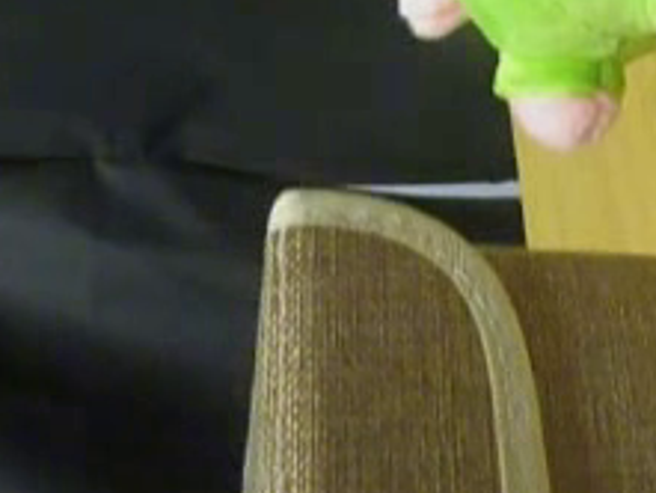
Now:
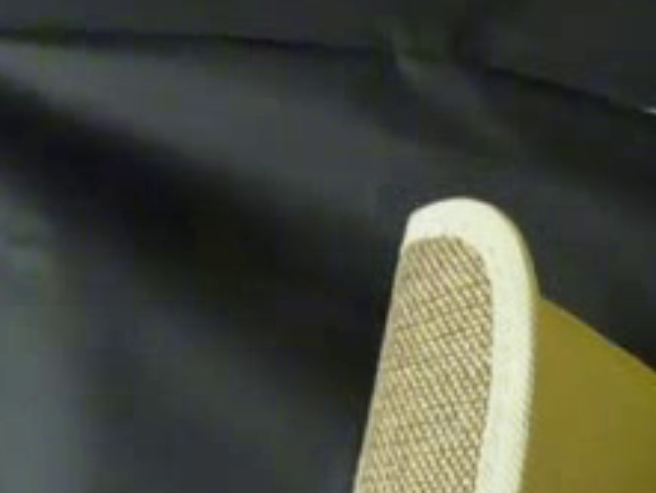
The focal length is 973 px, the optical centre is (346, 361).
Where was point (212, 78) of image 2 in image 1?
out of view
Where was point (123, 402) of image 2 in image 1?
out of view
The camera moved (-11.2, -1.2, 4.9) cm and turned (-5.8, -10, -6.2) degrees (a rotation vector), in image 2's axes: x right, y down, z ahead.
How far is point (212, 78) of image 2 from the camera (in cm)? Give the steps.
In image 1: out of view, so can't triangulate
Depth ~ 94.4 cm
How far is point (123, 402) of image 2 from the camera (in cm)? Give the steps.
In image 1: out of view, so can't triangulate
Depth ~ 87.9 cm
